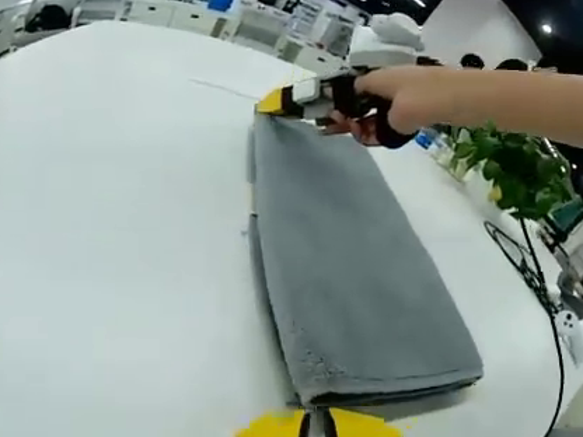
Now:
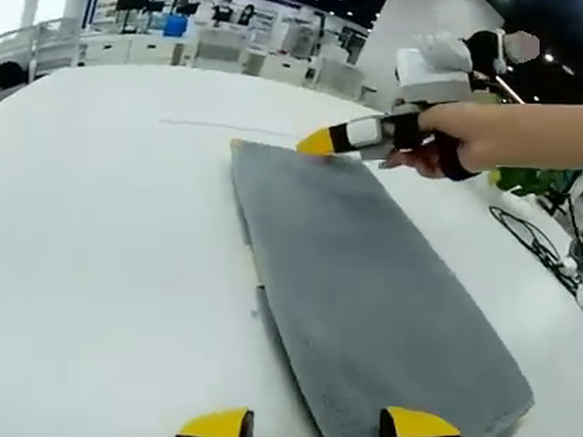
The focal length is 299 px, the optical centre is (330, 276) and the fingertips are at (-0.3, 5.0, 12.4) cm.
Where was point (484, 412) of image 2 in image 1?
[434, 366]
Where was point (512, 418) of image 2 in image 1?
[459, 376]
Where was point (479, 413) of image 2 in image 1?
[430, 367]
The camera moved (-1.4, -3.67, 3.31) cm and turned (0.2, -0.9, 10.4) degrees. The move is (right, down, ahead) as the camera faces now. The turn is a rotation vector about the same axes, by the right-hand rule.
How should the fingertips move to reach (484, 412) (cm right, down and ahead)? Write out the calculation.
In image 1: (434, 366)
Lens distortion: too large to triangulate
Estimated depth ≈ 15.6 cm
Right of the camera ≈ 9.7 cm
Down from the camera ≈ 8.6 cm
From the fingertips = (right, down, depth) - fingertips = (9.7, 8.6, 15.6) - (-0.3, 5.0, 12.4) = (10.0, 3.6, 3.2) cm
Would closing now pinch that exact spot? no
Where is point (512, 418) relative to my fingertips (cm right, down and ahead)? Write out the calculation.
In image 1: (459, 376)
Lens distortion: too large to triangulate
Estimated depth ≈ 15.7 cm
Right of the camera ≈ 12.3 cm
Down from the camera ≈ 9.5 cm
From the fingertips = (right, down, depth) - fingertips = (12.3, 9.5, 15.7) - (-0.3, 5.0, 12.4) = (12.6, 4.5, 3.3) cm
Would closing now pinch that exact spot? no
